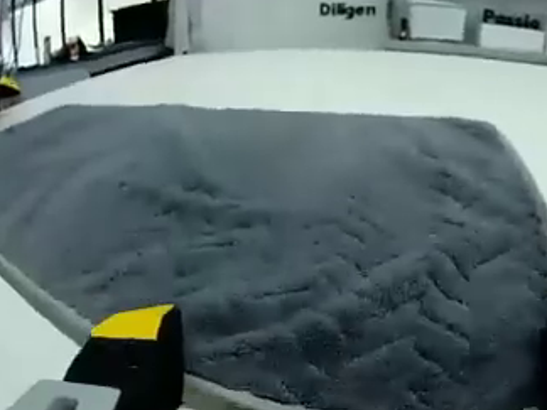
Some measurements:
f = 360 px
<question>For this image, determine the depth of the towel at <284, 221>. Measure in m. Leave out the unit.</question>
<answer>0.199</answer>
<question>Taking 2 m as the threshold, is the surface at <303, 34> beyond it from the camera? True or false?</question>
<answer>True.</answer>
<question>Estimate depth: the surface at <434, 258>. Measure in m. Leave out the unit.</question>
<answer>0.152</answer>
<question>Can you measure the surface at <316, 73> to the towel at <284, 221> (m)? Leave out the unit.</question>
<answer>0.554</answer>
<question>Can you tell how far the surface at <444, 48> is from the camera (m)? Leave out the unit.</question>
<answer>1.884</answer>
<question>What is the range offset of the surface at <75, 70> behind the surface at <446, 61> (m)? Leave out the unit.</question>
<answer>1.314</answer>
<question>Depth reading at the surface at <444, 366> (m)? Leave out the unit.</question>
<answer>0.102</answer>
